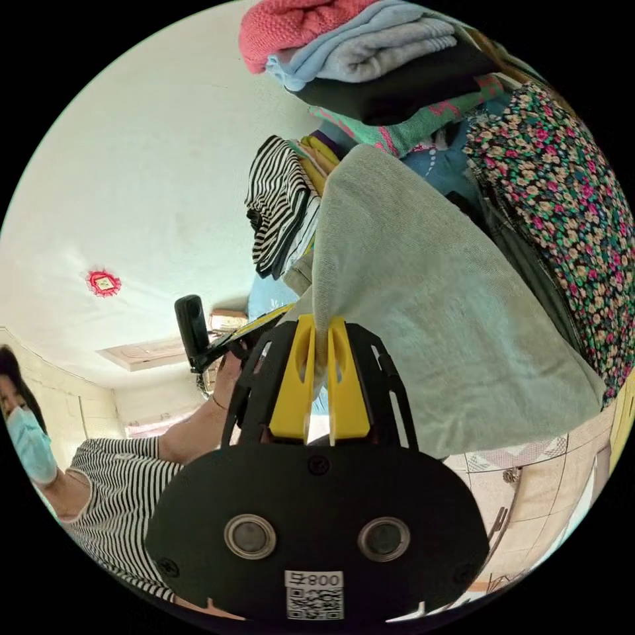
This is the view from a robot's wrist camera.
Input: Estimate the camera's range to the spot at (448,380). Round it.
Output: About 21 cm
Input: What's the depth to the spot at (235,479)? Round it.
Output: About 4 cm
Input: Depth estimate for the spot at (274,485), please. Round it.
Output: About 4 cm
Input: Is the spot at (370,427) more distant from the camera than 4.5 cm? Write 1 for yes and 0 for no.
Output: 1
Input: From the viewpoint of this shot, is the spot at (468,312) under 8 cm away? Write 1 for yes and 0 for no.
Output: 0
